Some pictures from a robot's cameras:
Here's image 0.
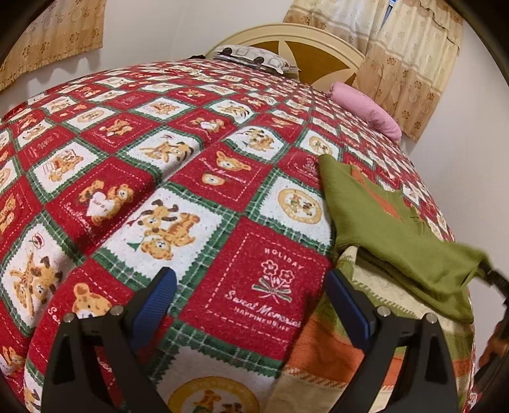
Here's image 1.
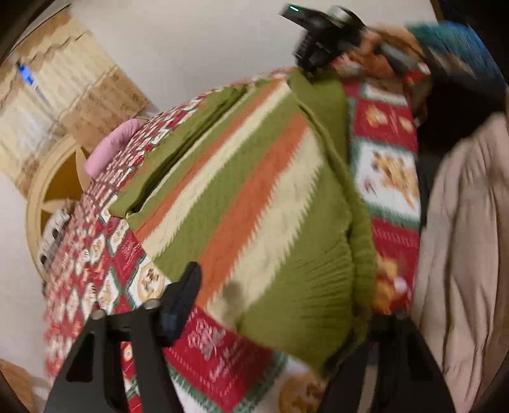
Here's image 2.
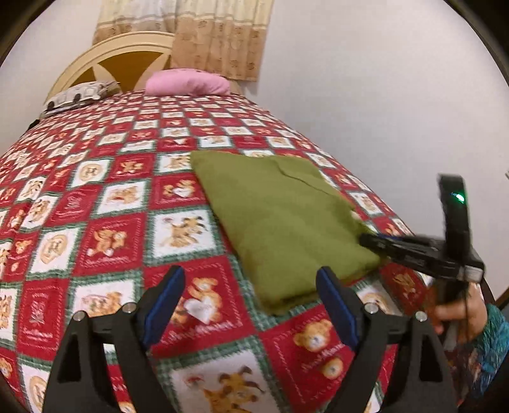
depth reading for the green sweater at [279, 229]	20.3 cm
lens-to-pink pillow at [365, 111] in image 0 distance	88.2 cm
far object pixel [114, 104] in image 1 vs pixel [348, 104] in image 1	pixel [114, 104] in image 1
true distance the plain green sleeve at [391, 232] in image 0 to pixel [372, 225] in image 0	4.4 cm
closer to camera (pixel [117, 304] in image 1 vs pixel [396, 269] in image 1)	pixel [396, 269] in image 1
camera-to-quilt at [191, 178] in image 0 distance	17.7 cm
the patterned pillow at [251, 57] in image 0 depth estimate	101.8 cm
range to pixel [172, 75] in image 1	165.8 cm
